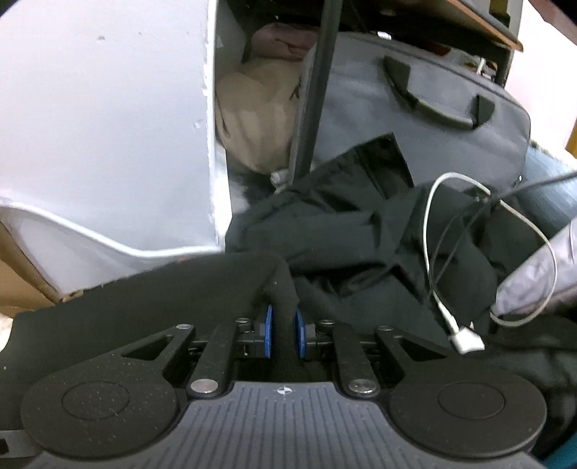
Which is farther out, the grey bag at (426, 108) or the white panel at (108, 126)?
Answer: The grey bag.
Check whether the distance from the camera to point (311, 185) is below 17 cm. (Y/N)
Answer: N.
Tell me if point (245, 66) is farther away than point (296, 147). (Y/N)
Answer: Y.
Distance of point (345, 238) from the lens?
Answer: Around 23.1 cm.
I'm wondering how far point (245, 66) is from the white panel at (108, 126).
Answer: Around 39.2 cm.
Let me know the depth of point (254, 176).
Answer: Around 44.1 cm.
